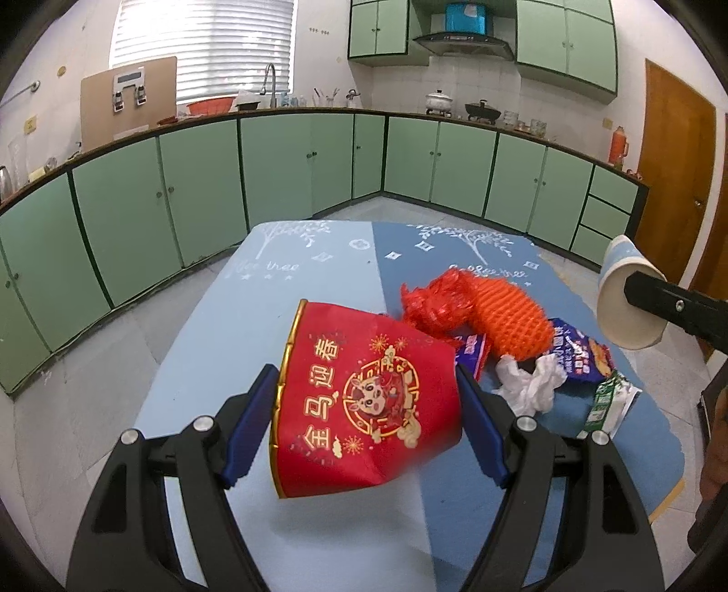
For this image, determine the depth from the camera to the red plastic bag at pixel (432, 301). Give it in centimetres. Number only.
25.9

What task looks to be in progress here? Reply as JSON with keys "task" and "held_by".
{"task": "picking up items from a cluttered table", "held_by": "two-finger gripper"}

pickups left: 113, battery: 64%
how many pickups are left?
113 pickups

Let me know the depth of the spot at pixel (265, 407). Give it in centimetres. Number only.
9.6

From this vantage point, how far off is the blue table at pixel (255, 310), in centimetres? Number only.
29.8

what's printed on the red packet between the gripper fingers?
gold Chinese characters and a cartoon animal

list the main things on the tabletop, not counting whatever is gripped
crumpled white tissue, red-orange netting, red plastic, snack wrappers

